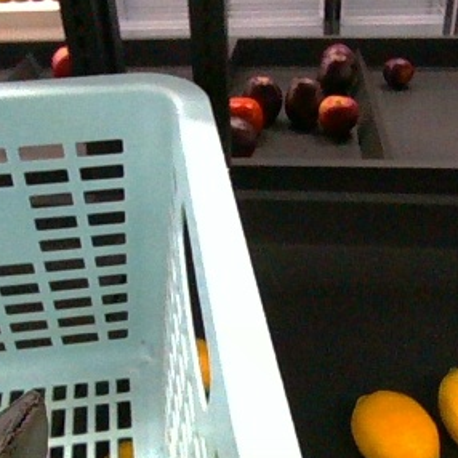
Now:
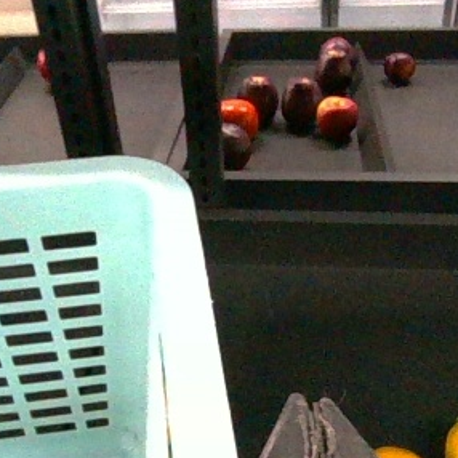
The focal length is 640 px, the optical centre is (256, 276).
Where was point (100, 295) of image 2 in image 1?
[124, 202]
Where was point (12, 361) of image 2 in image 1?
[44, 266]
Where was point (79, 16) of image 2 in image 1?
[97, 5]
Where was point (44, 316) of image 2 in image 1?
[74, 221]
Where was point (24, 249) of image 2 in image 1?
[60, 154]
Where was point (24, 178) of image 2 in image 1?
[64, 88]
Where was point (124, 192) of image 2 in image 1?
[150, 103]
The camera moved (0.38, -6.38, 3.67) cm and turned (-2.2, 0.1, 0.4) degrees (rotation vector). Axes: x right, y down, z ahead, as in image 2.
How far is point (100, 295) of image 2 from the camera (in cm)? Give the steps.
In image 1: (124, 202)
Lens distortion: small
With the camera's turn undone = (124, 202) rotated by (2.2, -0.1, -0.4) degrees = (122, 178)
Disparity in y = 178 - 295 = -117 px
Pixels from centre = 178 - 276 = -98 px
Depth = (focal length * move down - pixels from centre * move ahead) / disparity = (640 * (-6.38) - (-98) * 3.67) / (-117) = (-4083.2 - (-359.66)) / (-117) = -3723.54 / (-117) = 31.8 cm
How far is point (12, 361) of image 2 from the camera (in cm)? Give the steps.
In image 1: (44, 266)
Lens distortion: small
With the camera's turn undone = (44, 266) rotated by (2.2, -0.1, -0.4) degrees = (42, 243)
Disparity in y = 243 - 361 = -118 px
Pixels from centre = 243 - 276 = -33 px
Depth = (focal length * move down - pixels from centre * move ahead) / disparity = (640 * (-6.38) - (-33) * 3.67) / (-118) = (-4083.2 - (-121.11)) / (-118) = -3962.09 / (-118) = 33.6 cm
